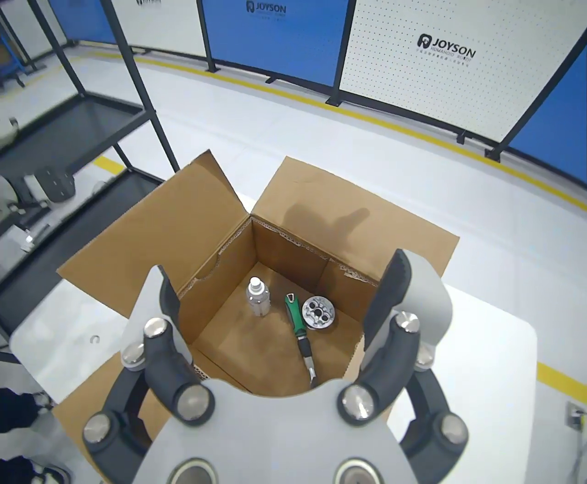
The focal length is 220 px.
> need width of the round metal disc
Measure in cm. Number only.
5.8
> Checking: how far is the round metal disc from my camera right now? Measure in cm. Number only.
38.4
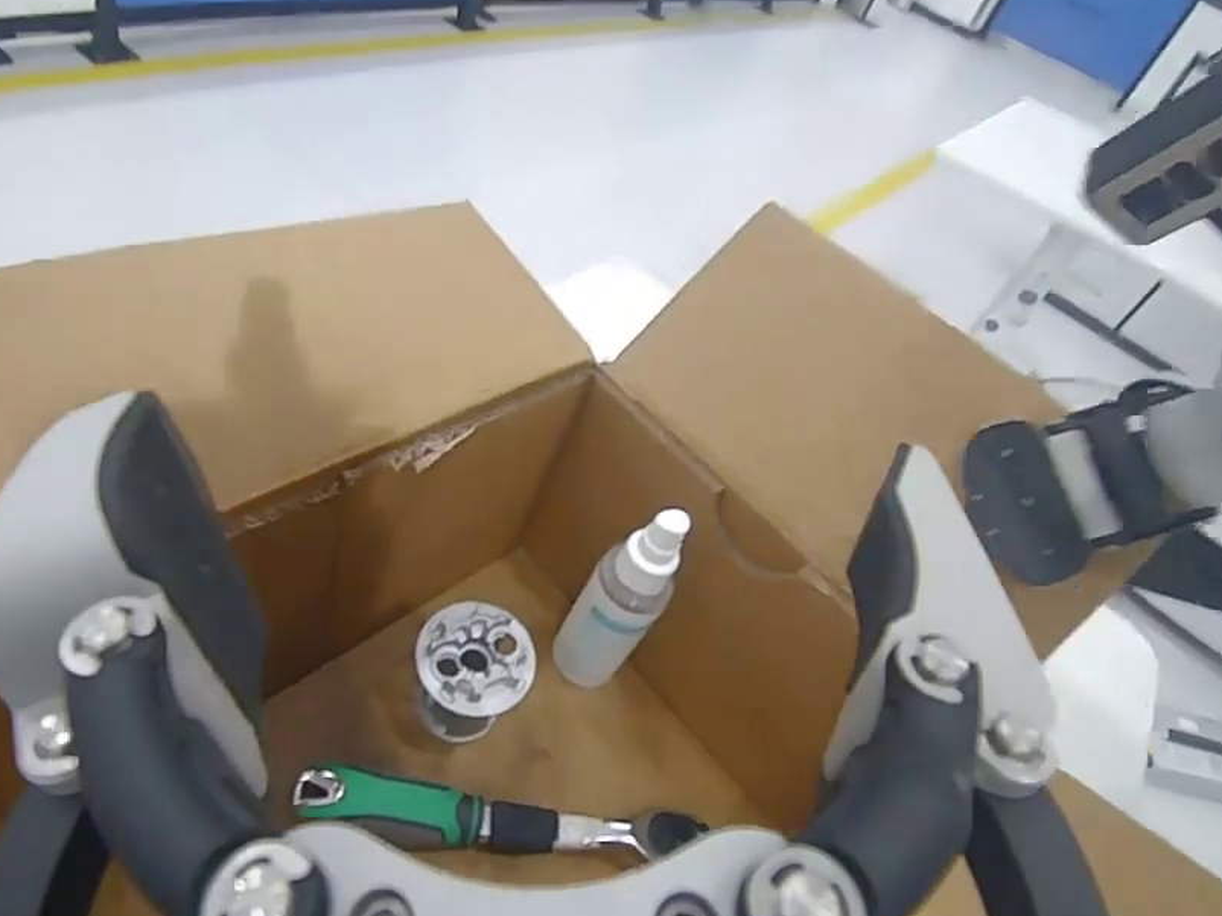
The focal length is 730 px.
> need width of the small white spray bottle
Measure in cm. Number only.
3.8
> Checking: how far is the ratchet wrench from my camera right now? Measure in cm. Number only.
32.8
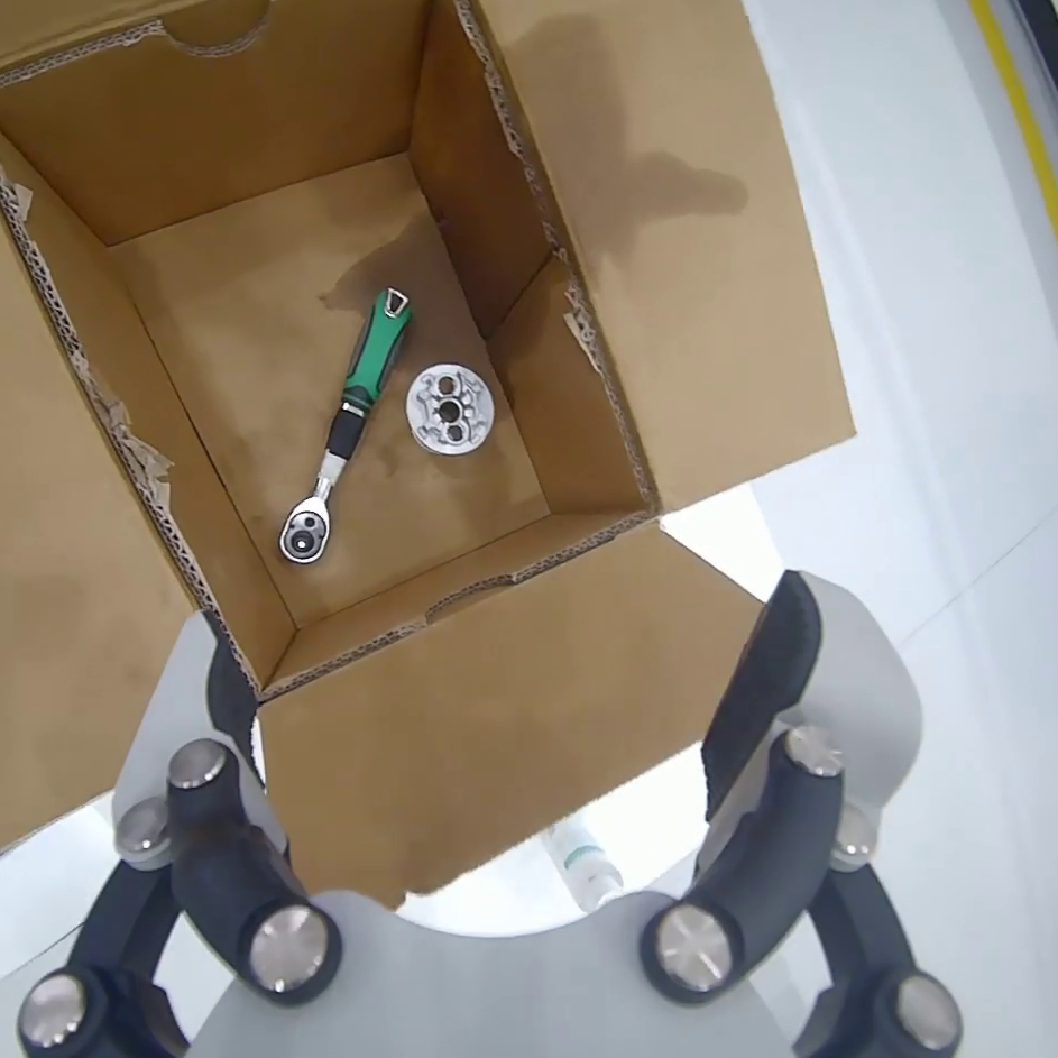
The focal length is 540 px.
> need width of the metal disc
Measure in cm. Number only.
6.0
> Checking: how far is the white tube from my camera right now? Measure in cm. Number only.
40.8
